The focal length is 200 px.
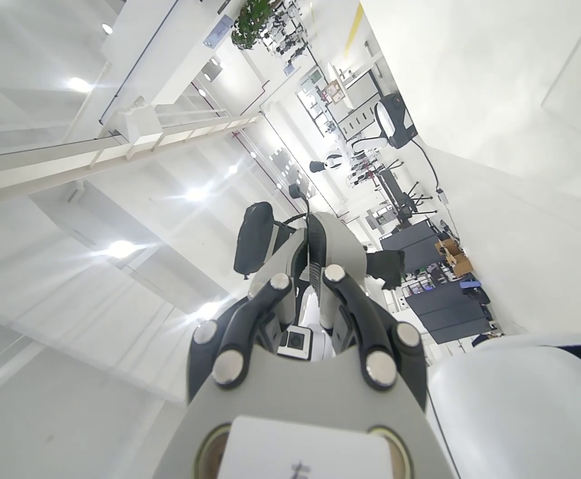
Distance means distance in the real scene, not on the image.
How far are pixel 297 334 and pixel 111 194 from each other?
564.4 cm

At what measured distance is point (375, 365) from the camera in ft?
0.186

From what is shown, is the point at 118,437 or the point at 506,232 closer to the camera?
the point at 506,232

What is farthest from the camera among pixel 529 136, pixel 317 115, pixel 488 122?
pixel 317 115

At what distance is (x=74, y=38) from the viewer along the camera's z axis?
3853mm

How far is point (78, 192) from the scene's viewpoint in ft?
13.298

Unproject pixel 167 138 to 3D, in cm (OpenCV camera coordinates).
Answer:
(-350.8, -214.2, 505.9)

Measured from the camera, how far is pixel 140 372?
12.712 ft

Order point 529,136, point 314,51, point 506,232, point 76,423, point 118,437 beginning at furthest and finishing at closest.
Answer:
point 314,51
point 118,437
point 76,423
point 506,232
point 529,136

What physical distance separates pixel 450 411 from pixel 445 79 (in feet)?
1.629

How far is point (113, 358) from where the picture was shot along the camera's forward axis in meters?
3.701

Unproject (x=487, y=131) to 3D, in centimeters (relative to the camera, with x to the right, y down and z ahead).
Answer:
(26.0, -13.5, 29.4)

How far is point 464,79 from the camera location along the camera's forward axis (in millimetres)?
279

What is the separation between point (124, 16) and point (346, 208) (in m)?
6.871

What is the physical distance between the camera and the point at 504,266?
8.093ft

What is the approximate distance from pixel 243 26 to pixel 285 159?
3862 millimetres

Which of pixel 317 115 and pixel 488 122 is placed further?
pixel 317 115

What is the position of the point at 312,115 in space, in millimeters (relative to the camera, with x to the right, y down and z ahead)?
(139, -3567, 6642)

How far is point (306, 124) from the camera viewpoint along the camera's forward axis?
22.536 feet

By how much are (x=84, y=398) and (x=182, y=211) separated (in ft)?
12.255

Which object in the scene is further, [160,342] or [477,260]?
[160,342]

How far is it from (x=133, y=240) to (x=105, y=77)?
3306 millimetres

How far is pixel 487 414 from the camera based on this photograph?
26.2cm
